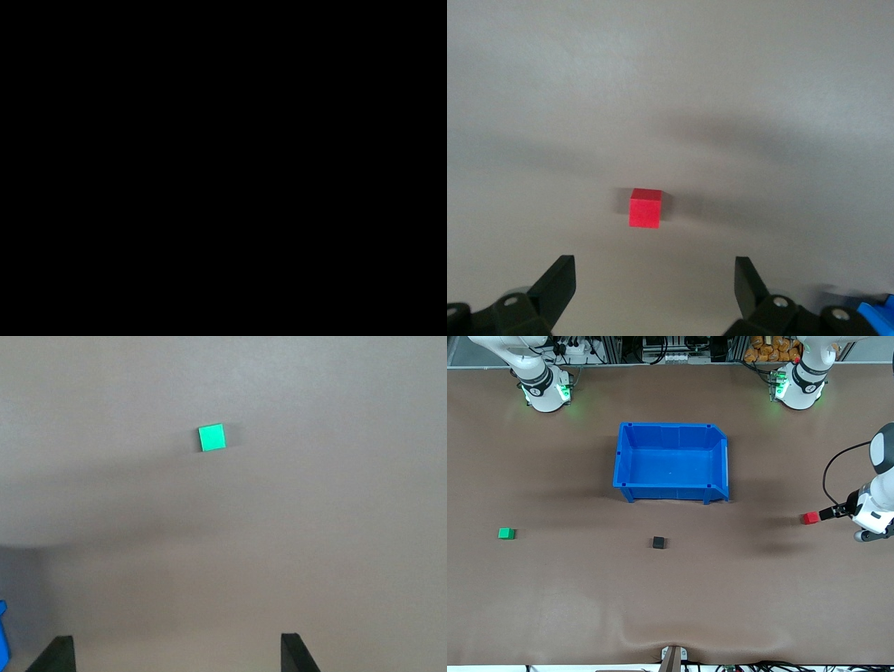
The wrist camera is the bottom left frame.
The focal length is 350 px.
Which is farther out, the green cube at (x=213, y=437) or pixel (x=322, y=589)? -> Pixel (x=322, y=589), it's more distant.
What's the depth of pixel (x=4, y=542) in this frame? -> It's about 58.0 cm away.
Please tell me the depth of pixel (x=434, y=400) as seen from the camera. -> Pixel (x=434, y=400) sits about 55.5 cm away.
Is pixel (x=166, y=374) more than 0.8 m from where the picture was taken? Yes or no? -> No.
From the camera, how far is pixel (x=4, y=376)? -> Roughly 51.1 cm.
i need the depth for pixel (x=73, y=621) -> I'd estimate 62.7 cm.
